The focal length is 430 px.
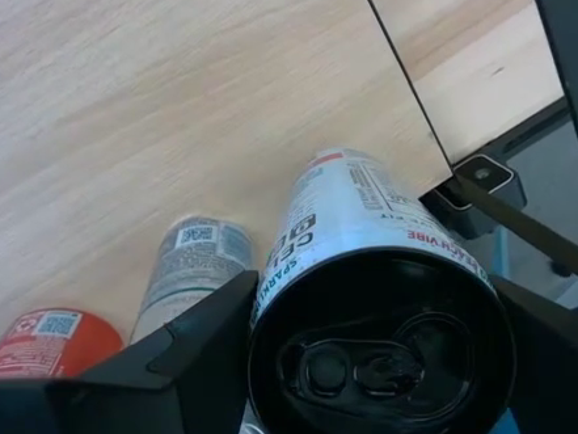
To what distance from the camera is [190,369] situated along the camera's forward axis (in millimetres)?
64

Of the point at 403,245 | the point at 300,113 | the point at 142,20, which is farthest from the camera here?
the point at 300,113

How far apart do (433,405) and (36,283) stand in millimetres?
228

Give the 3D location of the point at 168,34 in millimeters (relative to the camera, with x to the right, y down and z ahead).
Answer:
(-55, -84, 201)

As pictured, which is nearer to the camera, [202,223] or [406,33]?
[202,223]

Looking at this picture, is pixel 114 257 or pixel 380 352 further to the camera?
pixel 114 257

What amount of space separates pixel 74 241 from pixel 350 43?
0.574 ft

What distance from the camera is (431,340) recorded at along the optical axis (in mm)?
76

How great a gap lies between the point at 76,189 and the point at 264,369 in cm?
17.9

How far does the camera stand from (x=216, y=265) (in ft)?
0.62

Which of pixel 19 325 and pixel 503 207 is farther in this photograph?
pixel 19 325

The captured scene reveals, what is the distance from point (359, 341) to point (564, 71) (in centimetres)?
7.9

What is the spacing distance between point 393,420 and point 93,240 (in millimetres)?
199

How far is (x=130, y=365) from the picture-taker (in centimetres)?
6.3

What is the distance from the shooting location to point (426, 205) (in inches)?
10.83

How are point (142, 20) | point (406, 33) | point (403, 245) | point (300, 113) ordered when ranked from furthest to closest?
point (406, 33), point (300, 113), point (142, 20), point (403, 245)

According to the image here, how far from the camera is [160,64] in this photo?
20.5 cm

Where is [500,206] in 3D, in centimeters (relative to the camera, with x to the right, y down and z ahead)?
(10.6, -0.5, 20.3)

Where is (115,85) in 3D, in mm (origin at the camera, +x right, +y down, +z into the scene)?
(-80, -61, 207)

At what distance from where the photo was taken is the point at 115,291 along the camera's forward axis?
24.5 cm

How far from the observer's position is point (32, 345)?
0.21 m

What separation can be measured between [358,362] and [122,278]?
0.20 metres

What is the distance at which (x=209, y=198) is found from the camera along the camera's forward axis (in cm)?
23.3
